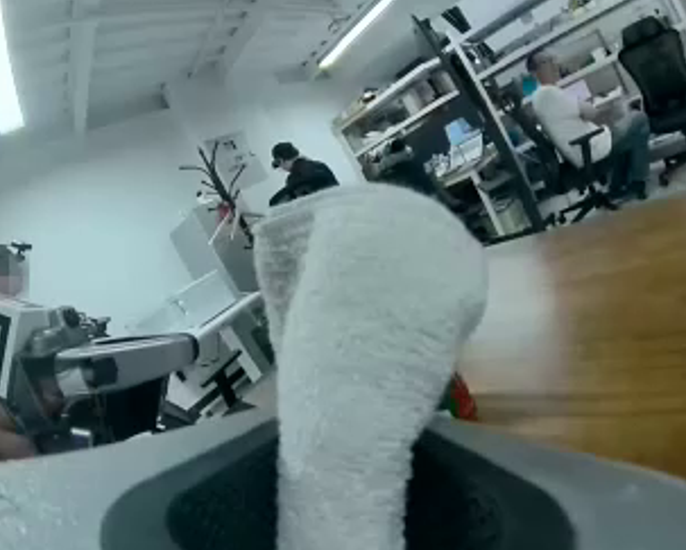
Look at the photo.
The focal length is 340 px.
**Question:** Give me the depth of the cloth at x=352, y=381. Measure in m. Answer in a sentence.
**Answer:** The camera sees the cloth at x=352, y=381 at a depth of 0.08m.

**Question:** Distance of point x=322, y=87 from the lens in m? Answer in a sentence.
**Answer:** Seen from the camera, point x=322, y=87 lies at a depth of 4.15m.

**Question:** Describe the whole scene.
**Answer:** A gripper camera looks out over a tilted view of a bright workspace, with a pale fuzzy item filling the middle of the foreground. Behind it are shelves, desks, office chairs and a robot arm on the left. Two people are in the background, one seated in a white top and one wearing a dark cap.

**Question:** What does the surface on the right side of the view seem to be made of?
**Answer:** Wood, or something wood-look

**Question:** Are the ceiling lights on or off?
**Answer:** On

